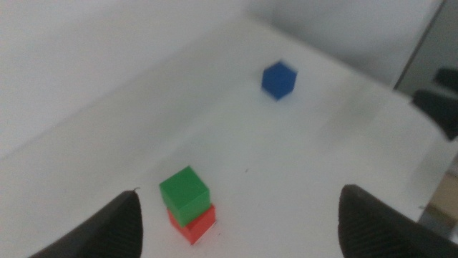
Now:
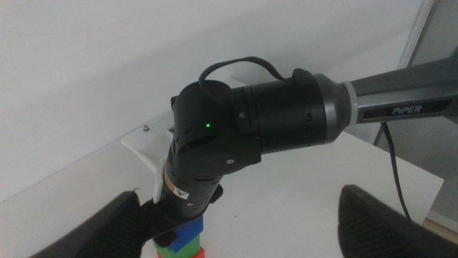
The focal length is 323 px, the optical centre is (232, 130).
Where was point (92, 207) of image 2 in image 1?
[102, 160]
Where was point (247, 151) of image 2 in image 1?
moved
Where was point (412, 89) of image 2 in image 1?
moved
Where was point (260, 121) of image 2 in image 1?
moved
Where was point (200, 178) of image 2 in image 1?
moved
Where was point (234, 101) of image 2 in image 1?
moved
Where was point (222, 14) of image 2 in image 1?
out of view
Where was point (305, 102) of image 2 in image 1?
moved
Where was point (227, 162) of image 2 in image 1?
moved
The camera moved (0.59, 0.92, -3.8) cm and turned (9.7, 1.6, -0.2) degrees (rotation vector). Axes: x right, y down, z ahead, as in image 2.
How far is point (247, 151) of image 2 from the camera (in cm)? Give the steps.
Same point in image 1: it moved, so can't triangulate
Depth by eye ~ 23.2 cm
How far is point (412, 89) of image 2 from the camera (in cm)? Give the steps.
Same point in image 1: it moved, so can't triangulate
Depth by eye ~ 23.9 cm
